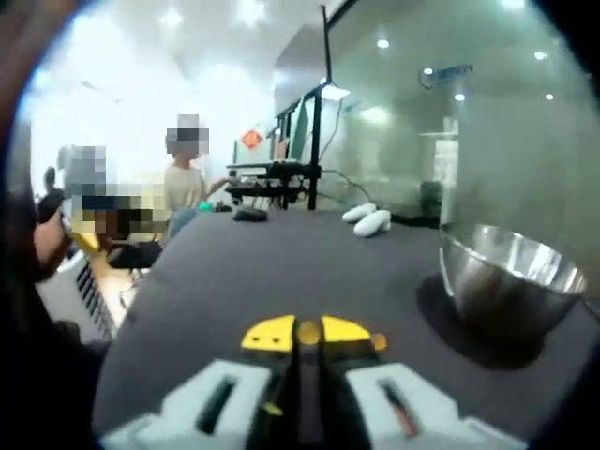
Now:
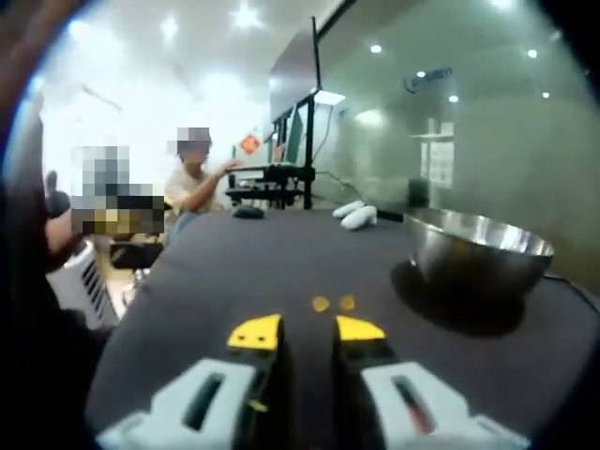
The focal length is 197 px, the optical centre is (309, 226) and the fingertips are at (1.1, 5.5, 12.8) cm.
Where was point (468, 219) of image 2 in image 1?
[500, 237]
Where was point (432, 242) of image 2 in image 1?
[472, 269]
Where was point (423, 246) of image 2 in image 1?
[461, 272]
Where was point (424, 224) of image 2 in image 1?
[465, 249]
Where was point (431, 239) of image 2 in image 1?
[471, 266]
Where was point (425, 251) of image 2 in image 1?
[462, 278]
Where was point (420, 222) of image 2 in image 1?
[461, 246]
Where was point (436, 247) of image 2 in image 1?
[476, 275]
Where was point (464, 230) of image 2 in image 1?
[497, 250]
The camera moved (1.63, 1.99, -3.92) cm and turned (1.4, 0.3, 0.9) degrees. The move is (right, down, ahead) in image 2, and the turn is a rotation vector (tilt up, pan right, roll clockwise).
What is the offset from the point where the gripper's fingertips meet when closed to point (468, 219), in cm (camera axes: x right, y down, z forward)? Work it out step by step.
Match in image 1: (500, 237)
Lens distortion: too large to triangulate
Depth by eye ≈ 23.3 cm
Right of the camera ≈ 24.7 cm
Down from the camera ≈ -1.0 cm
From the fingertips = (right, down, depth) − fingertips = (24.7, -1.0, 23.3) − (1.1, 5.5, 12.8) = (23.6, -6.5, 10.5) cm
Is that point where the fingertips would close? no
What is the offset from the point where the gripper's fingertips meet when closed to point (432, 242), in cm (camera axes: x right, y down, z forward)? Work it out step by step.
Match in image 1: (472, 269)
Lens distortion: too large to triangulate
Depth by eye ≈ 14.1 cm
Right of the camera ≈ 10.3 cm
Down from the camera ≈ 1.3 cm
From the fingertips = (right, down, depth) − fingertips = (10.3, 1.3, 14.1) − (1.1, 5.5, 12.8) = (9.2, -4.2, 1.3) cm
Is that point where the fingertips would close? no
